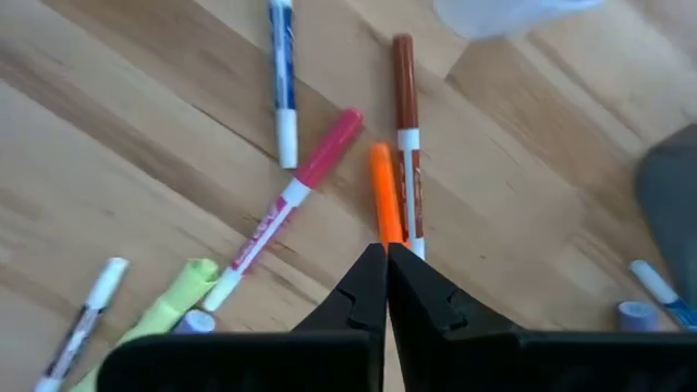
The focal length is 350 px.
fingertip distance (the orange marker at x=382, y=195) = 82 mm
